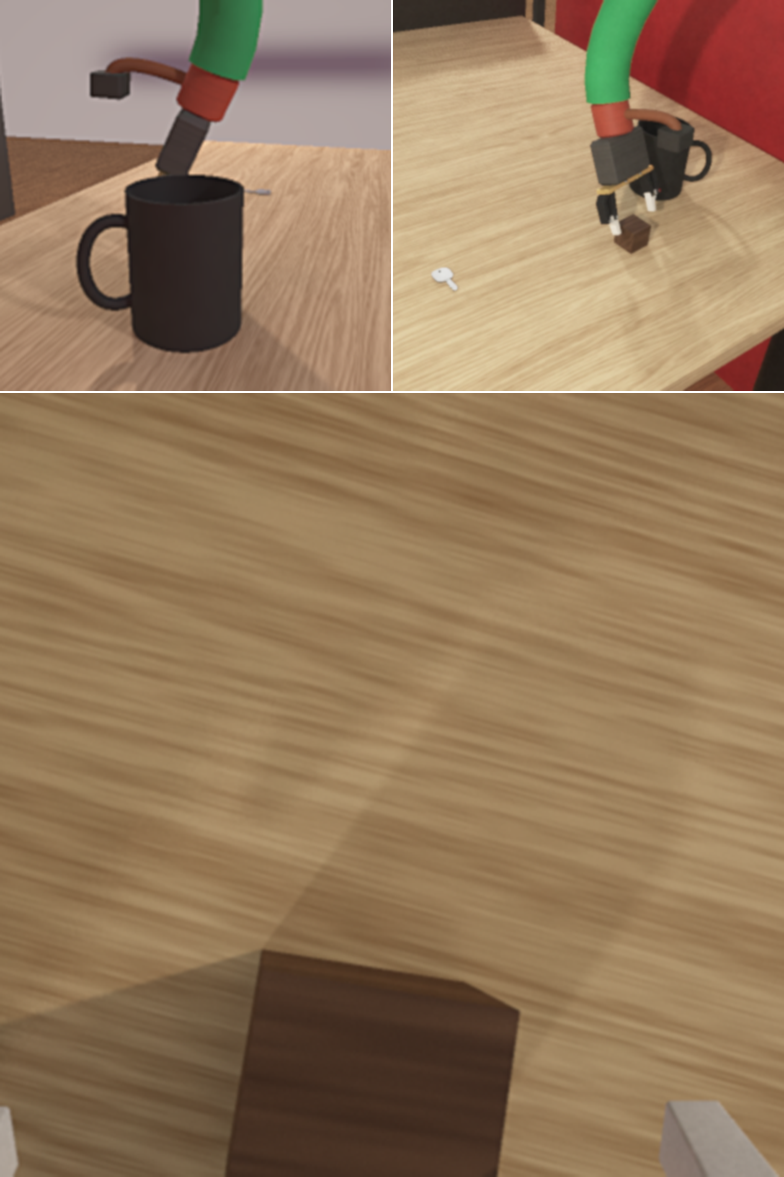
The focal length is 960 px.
Of point (x=288, y=543) and the cube at (x=369, y=1074), the camera is farther from point (x=288, y=543).
Of point (x=152, y=1083) and point (x=380, y=1072), the camera is farther from point (x=152, y=1083).
Looking through the camera, point (x=261, y=409) is about 16.3 cm away.
The photo places point (x=359, y=575) at a depth of 16.3 cm.
Taking depth into account, point (x=152, y=1083) and the cube at (x=369, y=1074) are 4.6 cm apart.
The camera is separated from point (x=5, y=430) by 15.7 cm.
Point (x=77, y=1119) sits 14.9 cm from the camera.
In the real scene, point (x=359, y=575) and point (x=77, y=1119) are separated by 10.0 cm, point to point.
